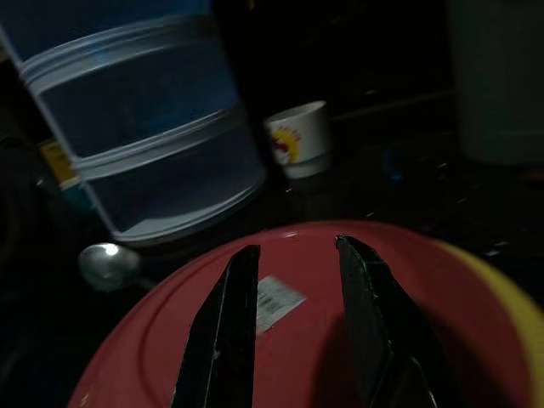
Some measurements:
Out of the point at (x=123, y=174) and the point at (x=97, y=51), which one is the farther away?
(a) the point at (x=123, y=174)
(b) the point at (x=97, y=51)
-> a
Out of the point at (x=184, y=32) and the point at (x=291, y=327), which one is the farther away?
(a) the point at (x=291, y=327)
(b) the point at (x=184, y=32)
-> b
Out of the point at (x=472, y=331) and the point at (x=373, y=365), which one is the farther away?
(a) the point at (x=373, y=365)
(b) the point at (x=472, y=331)
-> b
Can you tell how far the point at (x=490, y=240) is from the camera?
(a) 0.225 m
(b) 0.150 m
-> a
Distance from the point at (x=123, y=174) to the point at (x=97, y=51)?
(a) 0.150 m
(b) 0.069 m
-> a
